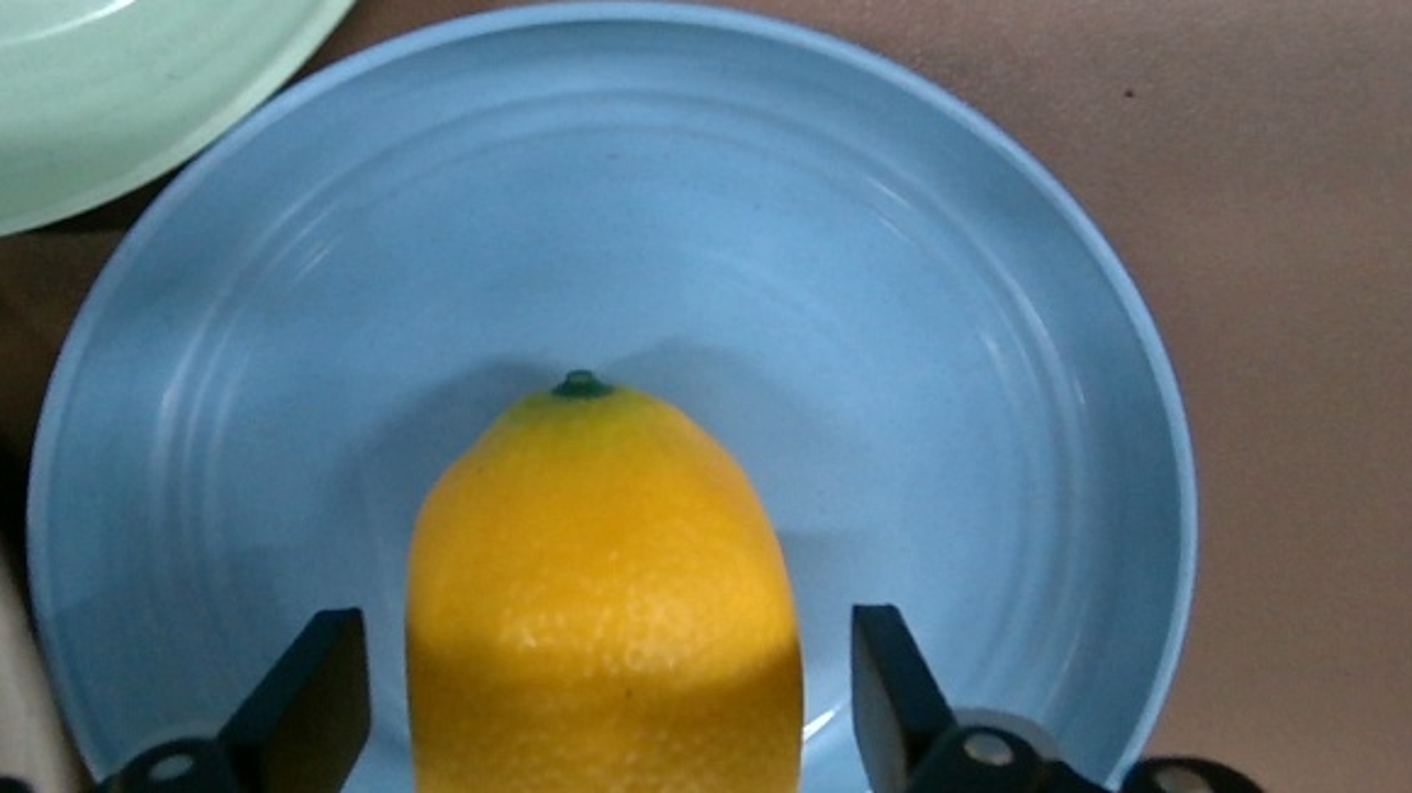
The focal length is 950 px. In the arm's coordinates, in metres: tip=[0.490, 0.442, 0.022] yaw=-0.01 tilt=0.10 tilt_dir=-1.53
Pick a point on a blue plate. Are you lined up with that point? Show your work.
Blue plate: pixel (716, 207)
Where the gripper would land: (608, 633)
Error right in the picture ~ 0.020 m
Error up in the picture ~ 0.072 m
Picture right, in the arm's axes = (cos(yaw), sin(yaw)) = (cos(-0.01), sin(-0.01)) = (1.000, -0.010)
Picture up, in the arm's axes = (-sin(yaw), cos(yaw)) = (0.010, 1.000)
Move = error right * picture right + error up * picture up = 0.020 * (1.000, -0.010) + 0.072 * (0.010, 1.000) = (0.021, 0.072) m
Goal = tip + move = (0.490, 0.442) + (0.021, 0.072) = (0.511, 0.514) m
Distance to move = sqrt(0.021**2 + 0.072**2) = 0.075 m
Lined up (within 0.02 m)? 0.075 >= 0.02, so no
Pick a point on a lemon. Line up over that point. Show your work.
Lemon: pixel (602, 633)
Where the gripper would land: (608, 633)
Error right in the picture ~ 0.002 m
Error up in the picture ~ 0.022 m
Picture right, in the arm's axes = (cos(yaw), sin(yaw)) = (cos(-0.01), sin(-0.01)) = (1.000, -0.010)
Picture up, in the arm's axes = (-sin(yaw), cos(yaw)) = (0.010, 1.000)
Move = error right * picture right + error up * picture up = 0.002 * (1.000, -0.010) + 0.022 * (0.010, 1.000) = (0.002, 0.022) m
Goal = tip + move = (0.490, 0.442) + (0.002, 0.022) = (0.492, 0.464) m
Distance to move = sqrt(0.002**2 + 0.022**2) = 0.022 m
Lined up before moving (within 0.02 m)? 0.022 >= 0.02, so no
